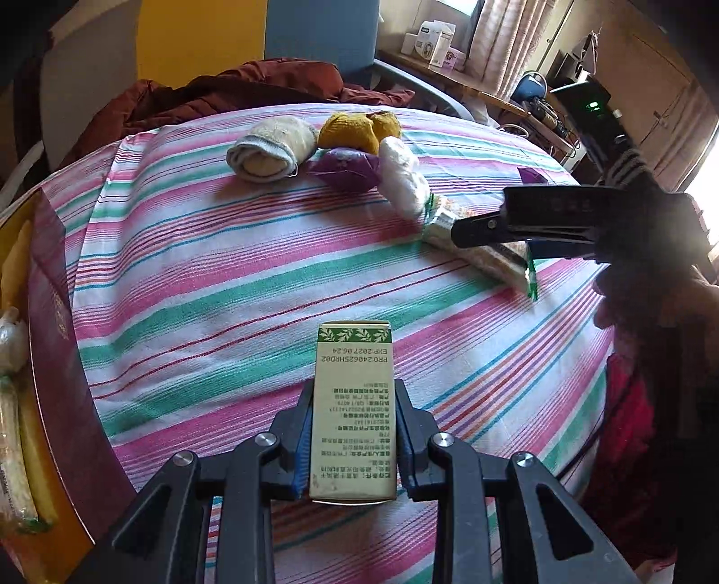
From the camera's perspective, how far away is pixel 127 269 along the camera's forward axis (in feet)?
0.452

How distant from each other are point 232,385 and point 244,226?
106mm

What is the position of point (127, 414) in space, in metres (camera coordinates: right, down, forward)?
(-0.116, 0.052, 0.099)

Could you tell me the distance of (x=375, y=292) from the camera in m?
0.165

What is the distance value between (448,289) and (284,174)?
14.4 centimetres

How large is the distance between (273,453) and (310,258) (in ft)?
0.396

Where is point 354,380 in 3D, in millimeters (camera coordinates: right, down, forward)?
(0, 25, 101)

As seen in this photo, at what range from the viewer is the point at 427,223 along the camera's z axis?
7.44 inches

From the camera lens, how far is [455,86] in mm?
625

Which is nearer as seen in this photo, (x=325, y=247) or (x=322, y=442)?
(x=322, y=442)

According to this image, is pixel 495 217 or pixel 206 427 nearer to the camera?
pixel 206 427

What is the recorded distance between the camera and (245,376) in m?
0.123

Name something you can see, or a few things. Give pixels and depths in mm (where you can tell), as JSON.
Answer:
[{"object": "maroon box", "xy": [54, 342]}, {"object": "purple pouch", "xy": [344, 169], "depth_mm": 180}, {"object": "packet", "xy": [490, 256], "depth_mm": 183}, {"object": "cream sock roll", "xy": [270, 151], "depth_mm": 165}, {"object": "striped tablecloth", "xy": [225, 279], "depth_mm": 147}, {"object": "dark red garment", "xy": [247, 86]}]

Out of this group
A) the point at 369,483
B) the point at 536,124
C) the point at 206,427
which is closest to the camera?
the point at 369,483

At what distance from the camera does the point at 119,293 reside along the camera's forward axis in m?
0.131

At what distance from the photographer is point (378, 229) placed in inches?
7.66

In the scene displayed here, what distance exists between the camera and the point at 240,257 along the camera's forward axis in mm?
157

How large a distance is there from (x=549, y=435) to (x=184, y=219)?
29.3 cm
